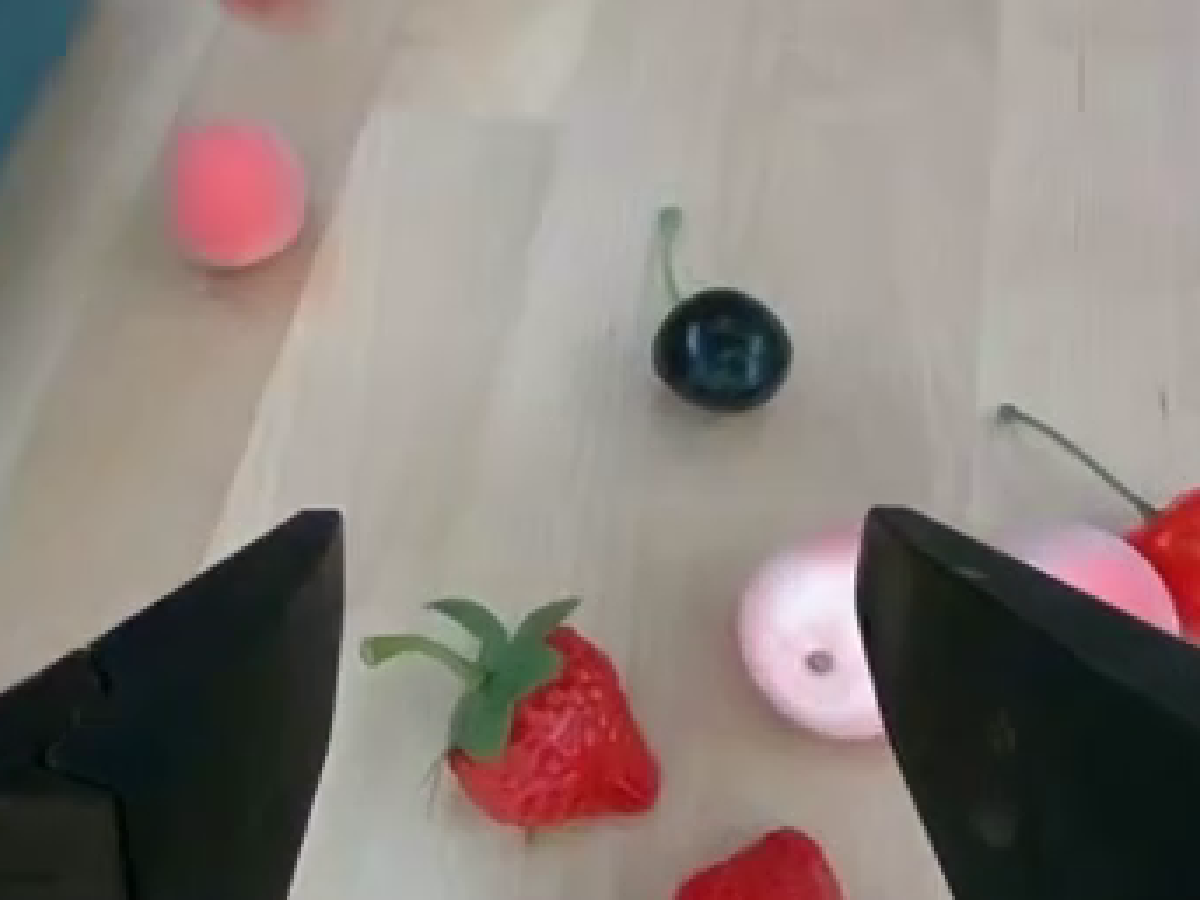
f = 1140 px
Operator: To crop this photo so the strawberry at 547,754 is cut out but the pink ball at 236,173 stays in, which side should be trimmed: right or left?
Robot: right
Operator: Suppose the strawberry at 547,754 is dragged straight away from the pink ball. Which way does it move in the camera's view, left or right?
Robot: right
